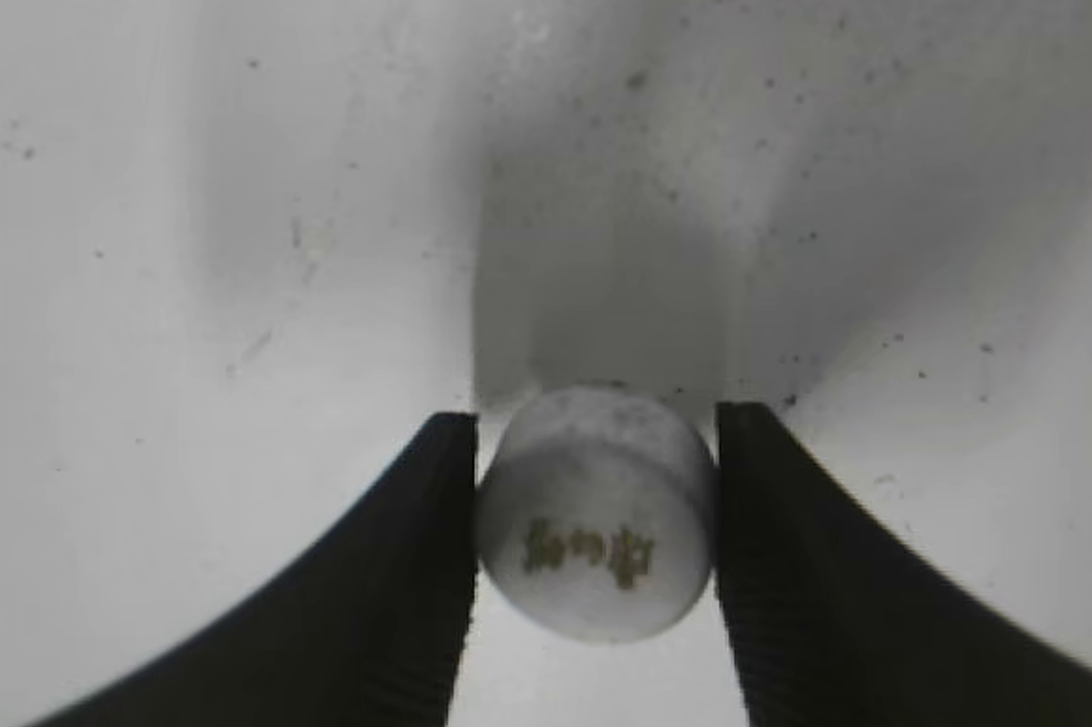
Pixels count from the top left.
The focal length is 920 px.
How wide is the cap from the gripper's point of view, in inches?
Approximately 1.1 in.

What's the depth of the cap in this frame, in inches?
Somewhere near 4.1 in.

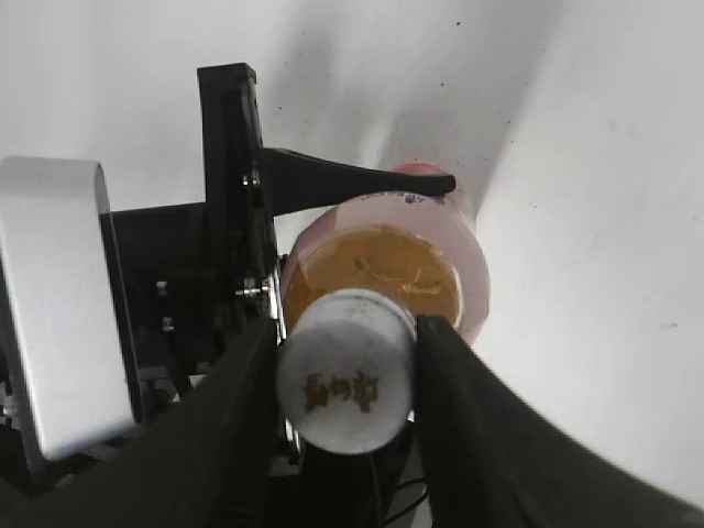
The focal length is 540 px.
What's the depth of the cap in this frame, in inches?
Somewhere near 3.9 in.

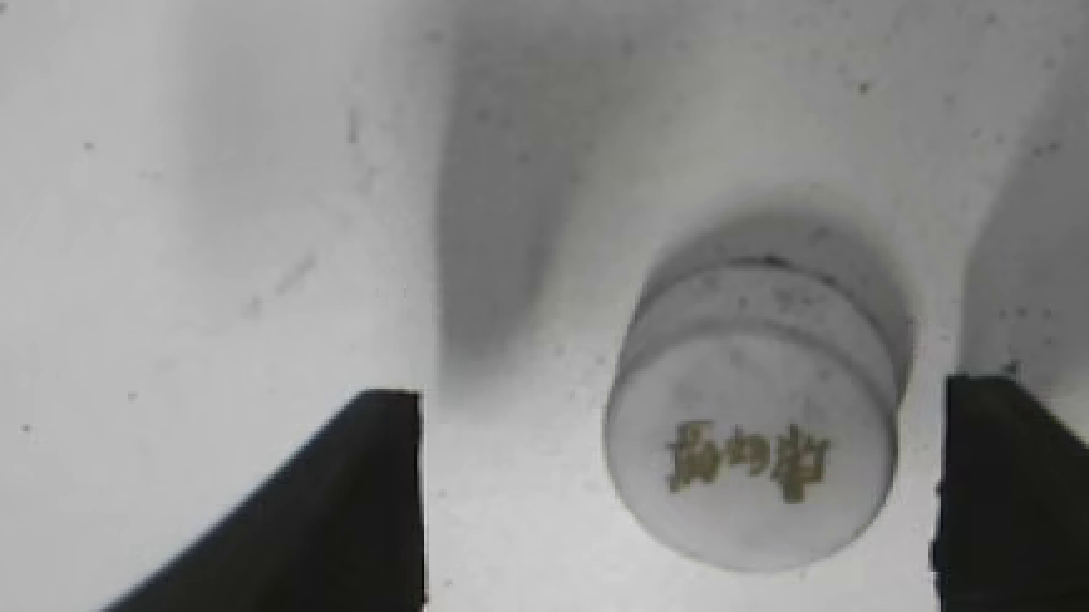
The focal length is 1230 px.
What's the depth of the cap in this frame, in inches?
Somewhere near 4.4 in.

